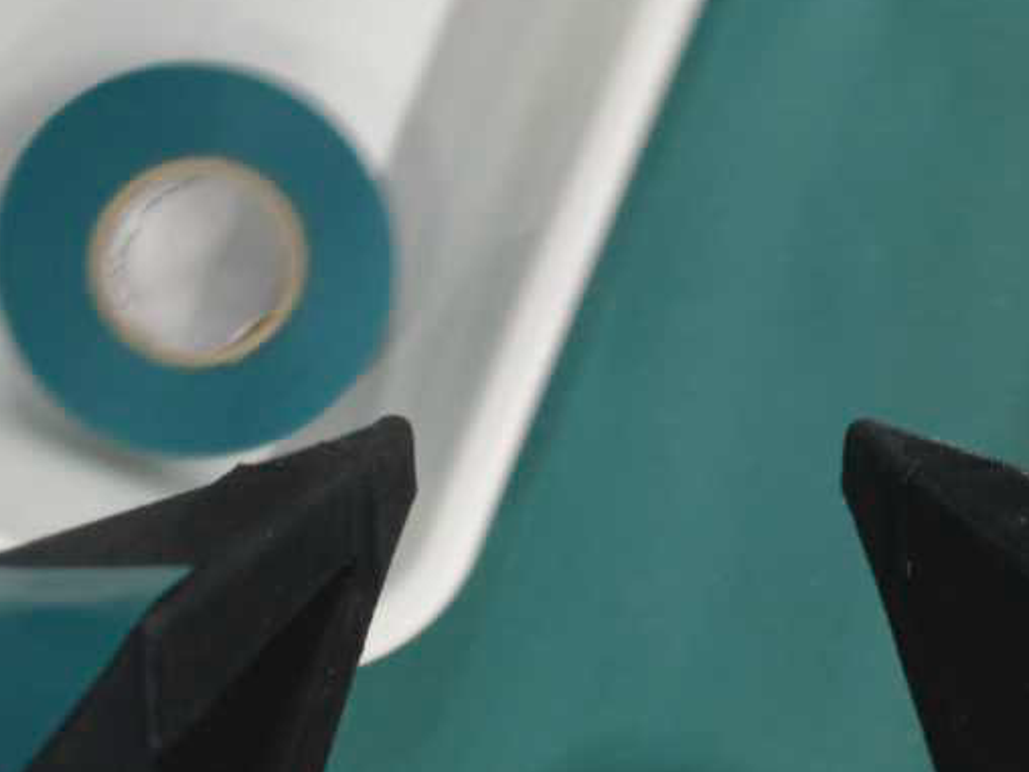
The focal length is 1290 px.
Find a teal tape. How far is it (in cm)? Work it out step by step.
Pixel: (144, 118)
Edge pixels: (194, 65), (194, 452)
Size in the image = 452 - 65 = 387 px
Real size ~ 7.1 cm
Depth = focal length * real size / size in the image = 1290 * 7.1 / 387 = 23.7 cm
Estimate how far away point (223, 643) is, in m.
0.110
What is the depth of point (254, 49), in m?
0.253
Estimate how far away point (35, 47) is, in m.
0.245
